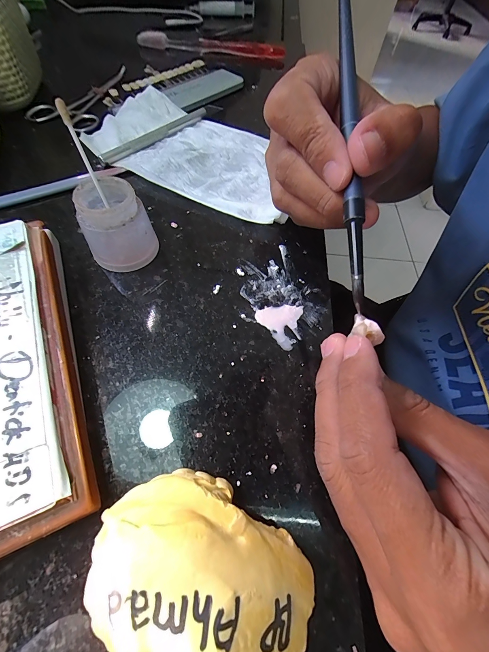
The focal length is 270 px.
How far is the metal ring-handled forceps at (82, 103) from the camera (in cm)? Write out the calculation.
Edge pixels: (24, 116), (126, 69)
True span ~ 11.0 cm
Apparent span = sqrt((126 - 24)**2 + (116 - 69)**2) = 112 px
Distance from the camera = focal length * true span / apparent span = 270 * 11.0 / 112 = 26.5 cm
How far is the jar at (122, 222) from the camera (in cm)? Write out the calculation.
Edge pixels: (90, 180), (129, 272)
True span ~ 5.8 cm
Apparent span = sqrt((129 - 90)**2 + (272 - 180)**2) = 100 px
Distance from the camera = focal length * true span / apparent span = 270 * 5.8 / 100 = 15.7 cm
